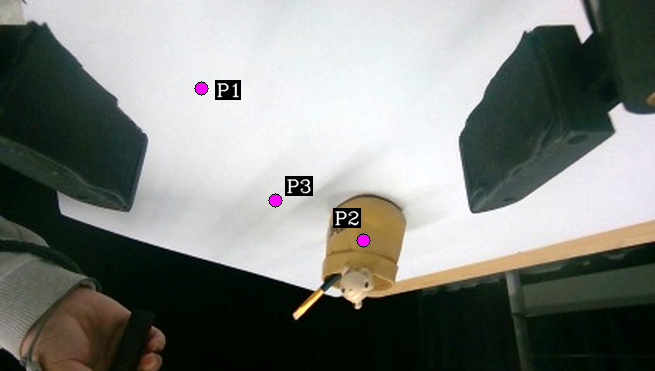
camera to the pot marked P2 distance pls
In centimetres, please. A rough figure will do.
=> Estimated at 31 cm.
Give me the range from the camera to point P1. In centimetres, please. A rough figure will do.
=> Point P1 sits about 24 cm away.
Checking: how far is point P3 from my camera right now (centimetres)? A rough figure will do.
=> It's roughly 37 cm from the lens.
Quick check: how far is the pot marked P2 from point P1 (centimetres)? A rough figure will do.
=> Just about 19 cm.
